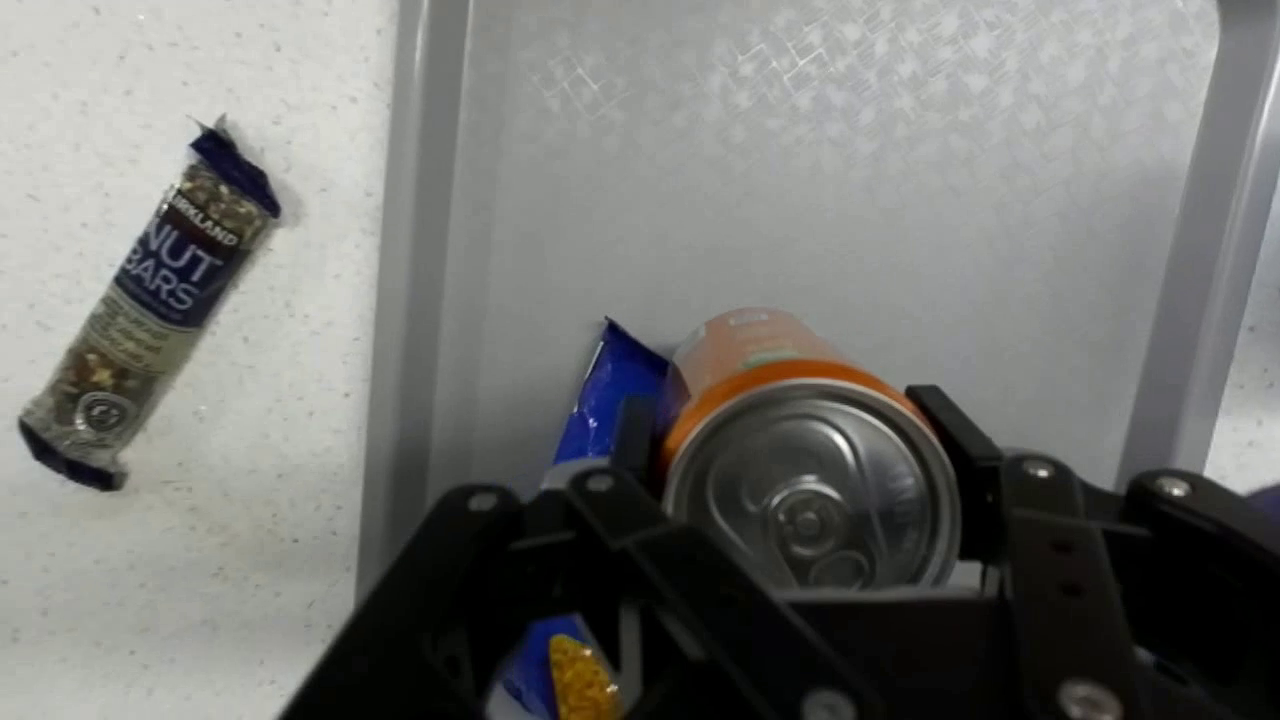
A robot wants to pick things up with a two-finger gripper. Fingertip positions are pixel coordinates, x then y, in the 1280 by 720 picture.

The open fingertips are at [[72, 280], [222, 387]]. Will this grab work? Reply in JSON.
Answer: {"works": true}

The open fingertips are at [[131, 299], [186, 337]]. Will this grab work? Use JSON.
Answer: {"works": false, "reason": "too_narrow"}

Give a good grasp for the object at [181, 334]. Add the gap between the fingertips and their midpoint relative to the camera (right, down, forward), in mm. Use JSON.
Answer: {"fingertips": [[101, 275], [216, 360]], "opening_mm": 55, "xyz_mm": [-193, -13, 289]}

